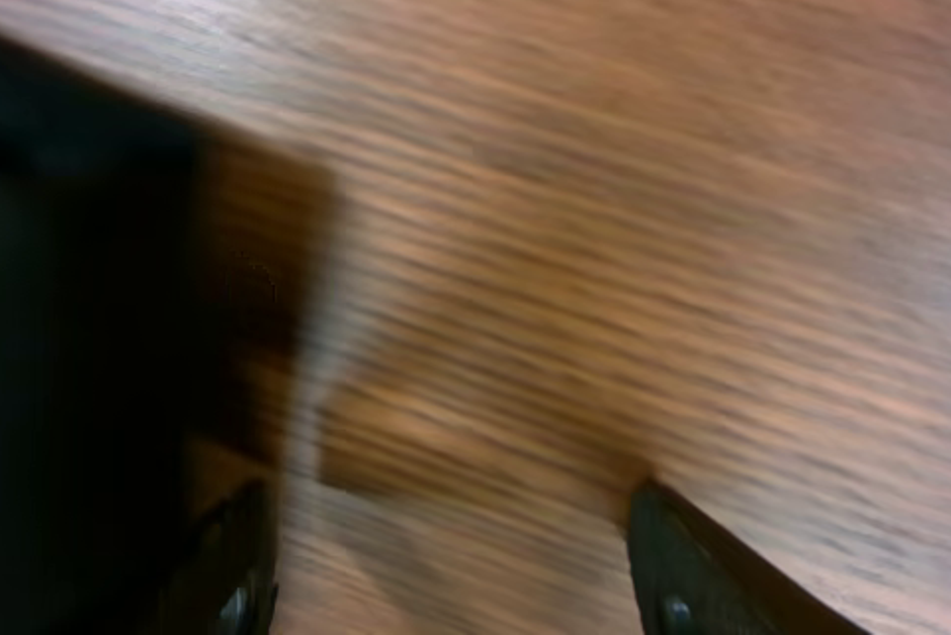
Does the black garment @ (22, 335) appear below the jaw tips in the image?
No.
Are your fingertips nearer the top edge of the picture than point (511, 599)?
Yes.
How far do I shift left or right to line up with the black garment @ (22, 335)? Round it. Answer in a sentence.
For the fingers to line up with the black garment, the hand should shift 7 cm to the left.
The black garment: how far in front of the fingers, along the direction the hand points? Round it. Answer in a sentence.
Along the gripper's pointing direction, the black garment lies ahead of the fingertips by 2 cm.
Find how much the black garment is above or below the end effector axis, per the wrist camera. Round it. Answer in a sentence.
According to the wrist camera, the black garment sits relative to the claw's center line at 2 cm up.
